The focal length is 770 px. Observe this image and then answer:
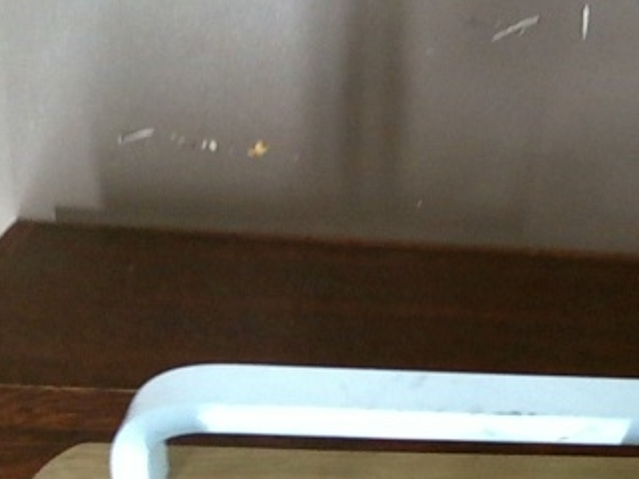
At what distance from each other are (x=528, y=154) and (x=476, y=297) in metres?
0.058

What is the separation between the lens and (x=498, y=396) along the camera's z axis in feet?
0.476

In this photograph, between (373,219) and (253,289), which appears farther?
(373,219)

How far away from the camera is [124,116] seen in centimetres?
29.1

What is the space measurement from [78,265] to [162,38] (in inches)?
3.30

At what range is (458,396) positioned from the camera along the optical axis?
5.71 inches

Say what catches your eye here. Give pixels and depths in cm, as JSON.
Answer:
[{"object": "white handle", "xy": [508, 408], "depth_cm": 14.2}]

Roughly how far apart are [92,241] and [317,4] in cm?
11.9

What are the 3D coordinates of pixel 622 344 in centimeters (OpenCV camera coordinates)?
(10.2, 3.6, 24.9)

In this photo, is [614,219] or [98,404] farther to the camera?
[614,219]

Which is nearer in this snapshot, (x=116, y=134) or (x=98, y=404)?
(x=98, y=404)

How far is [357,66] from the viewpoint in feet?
0.895

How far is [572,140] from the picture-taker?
27.9cm

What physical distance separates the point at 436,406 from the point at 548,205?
6.71 inches

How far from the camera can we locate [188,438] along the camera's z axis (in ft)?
0.619

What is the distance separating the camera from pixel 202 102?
0.285 m

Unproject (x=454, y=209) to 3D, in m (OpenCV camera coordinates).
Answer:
(0.053, -0.012, 0.297)

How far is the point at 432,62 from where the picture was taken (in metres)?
0.269
